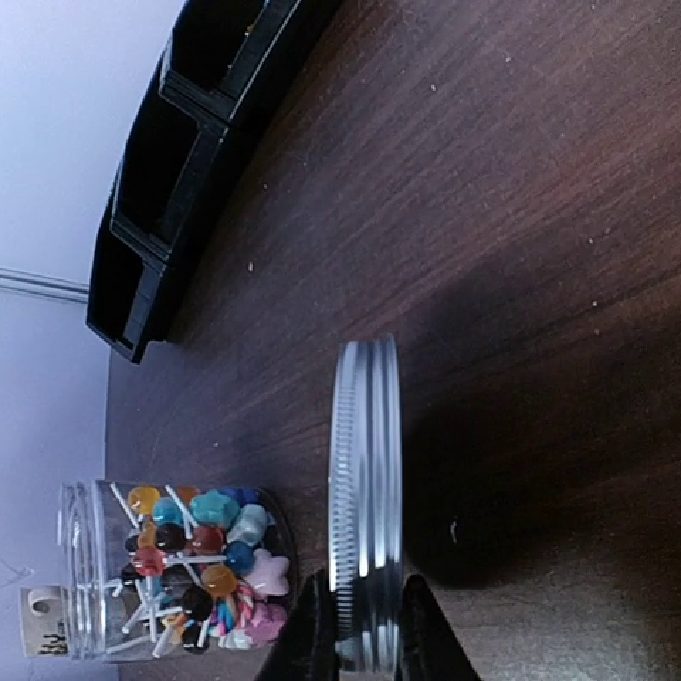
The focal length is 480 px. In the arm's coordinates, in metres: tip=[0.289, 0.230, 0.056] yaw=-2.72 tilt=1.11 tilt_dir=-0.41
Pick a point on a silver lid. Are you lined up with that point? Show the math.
Silver lid: pixel (363, 483)
Where the gripper would land if lowered vertically: (501, 565)
Offset right in the image ≈ 0.014 m, ignoring height (the point only appears left of the landing spot because of the viewpoint)
Offset up in the image ≈ 0.024 m
Image right, in the arm's axes = (cos(yaw), sin(yaw)) = (cos(-2.72), sin(-2.72)) = (-0.912, -0.409)
Image up, in the arm's axes = (-sin(yaw), cos(yaw)) = (0.409, -0.912)
Move = offset right × image right + offset up × image up = 0.014 × (-0.912, -0.409) + 0.024 × (0.409, -0.912) = (-0.003, -0.028) m
Target = tip + move = (0.289, 0.230) + (-0.003, -0.028) = (0.286, 0.202) m
Length of the move = √((-0.003)² + (-0.028)²) = 0.028 m
Lined up (within 0.02 m)? 0.028 ≥ 0.02, so no
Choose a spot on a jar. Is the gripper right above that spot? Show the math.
Jar: pixel (180, 571)
Where the gripper would land if lowered vertically: (501, 565)
Offset right in the image ≈ -0.117 m
Offset up in the image ≈ -0.014 m
Image right, in the arm's axes = (cos(yaw), sin(yaw)) = (cos(-2.72), sin(-2.72)) = (-0.912, -0.409)
Image up, in the arm's axes = (-sin(yaw), cos(yaw)) = (0.409, -0.912)
Move = offset right × image right + offset up × image up = -0.117 × (-0.912, -0.409) + (-0.014) × (0.409, -0.912) = (0.101, 0.061) m
Target = tip + move = (0.289, 0.230) + (0.101, 0.061) = (0.390, 0.291) m
Length of the move = √(0.101² + 0.061²) = 0.118 m
Lined up (within 0.02 m)? 0.118 ≥ 0.02, so no
